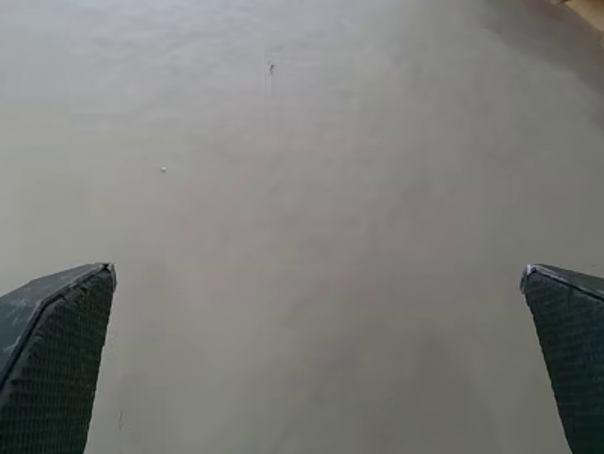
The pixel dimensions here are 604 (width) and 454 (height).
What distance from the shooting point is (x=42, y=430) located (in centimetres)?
6.9

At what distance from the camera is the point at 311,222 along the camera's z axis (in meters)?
0.135

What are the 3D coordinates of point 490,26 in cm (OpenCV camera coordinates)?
(5.7, -6.1, 18.6)

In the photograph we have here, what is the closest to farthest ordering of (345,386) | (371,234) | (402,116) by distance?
(345,386) → (371,234) → (402,116)

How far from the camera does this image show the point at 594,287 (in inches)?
3.40

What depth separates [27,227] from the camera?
124 mm

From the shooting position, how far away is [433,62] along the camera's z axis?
173 mm

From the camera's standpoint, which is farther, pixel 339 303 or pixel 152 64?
pixel 152 64

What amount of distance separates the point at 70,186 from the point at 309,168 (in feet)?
0.184

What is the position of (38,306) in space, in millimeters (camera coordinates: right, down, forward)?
(-33, 10, 72)

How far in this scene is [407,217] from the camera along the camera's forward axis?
0.138 metres

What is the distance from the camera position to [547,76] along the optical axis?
0.570 feet

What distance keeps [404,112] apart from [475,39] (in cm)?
4.2

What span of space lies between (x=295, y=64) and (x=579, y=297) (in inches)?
4.14

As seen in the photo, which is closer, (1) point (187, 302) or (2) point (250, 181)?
(1) point (187, 302)

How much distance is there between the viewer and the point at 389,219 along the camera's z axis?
13.7cm

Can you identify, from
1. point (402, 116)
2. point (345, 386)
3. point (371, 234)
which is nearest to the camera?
point (345, 386)

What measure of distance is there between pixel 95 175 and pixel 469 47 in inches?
4.48

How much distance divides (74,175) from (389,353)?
81mm

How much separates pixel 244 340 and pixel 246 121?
61 millimetres

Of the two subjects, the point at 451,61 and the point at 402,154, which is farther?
the point at 451,61

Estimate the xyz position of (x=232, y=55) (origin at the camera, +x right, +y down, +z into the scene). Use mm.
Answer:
(-19, -48, 166)

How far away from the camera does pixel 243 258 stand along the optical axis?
0.127m
